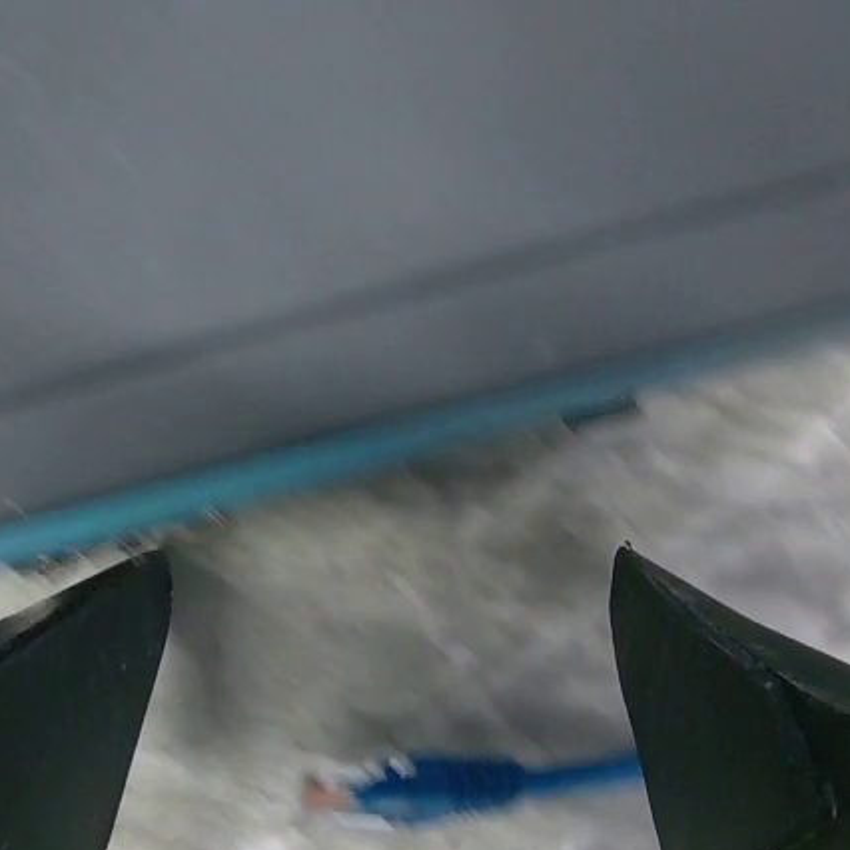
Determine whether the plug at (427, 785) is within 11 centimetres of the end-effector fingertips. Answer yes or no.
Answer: yes
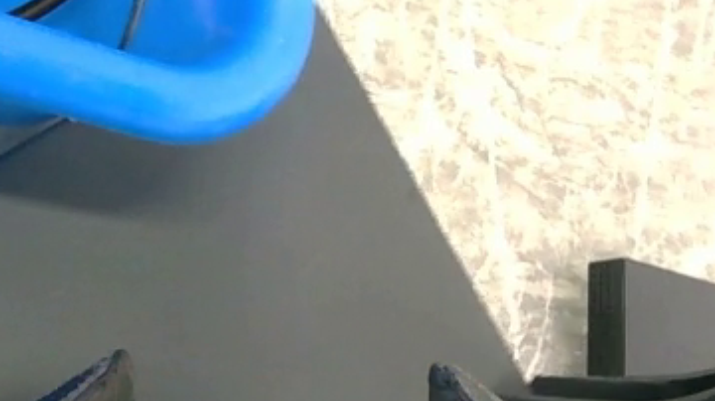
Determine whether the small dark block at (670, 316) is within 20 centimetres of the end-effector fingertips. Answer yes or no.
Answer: no
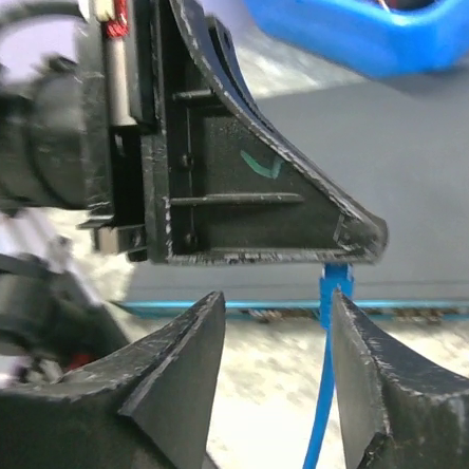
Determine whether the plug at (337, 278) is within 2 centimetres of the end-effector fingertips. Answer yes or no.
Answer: no
